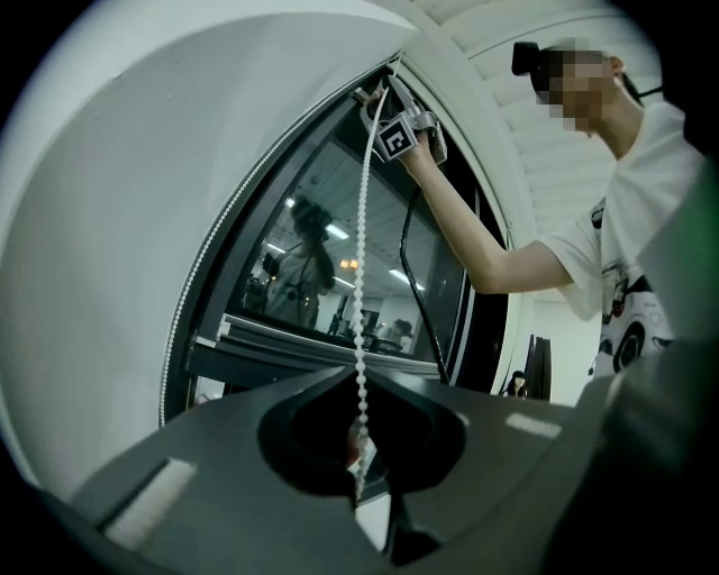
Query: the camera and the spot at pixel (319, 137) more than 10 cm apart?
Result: yes
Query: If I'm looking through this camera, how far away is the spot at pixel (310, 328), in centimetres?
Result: 33.6 cm
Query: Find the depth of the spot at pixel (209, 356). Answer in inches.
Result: 8.4 in
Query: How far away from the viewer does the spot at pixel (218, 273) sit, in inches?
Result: 8.6 in
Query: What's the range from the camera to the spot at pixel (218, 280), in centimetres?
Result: 21.9 cm
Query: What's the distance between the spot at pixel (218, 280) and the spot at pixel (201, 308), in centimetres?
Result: 5.2 cm
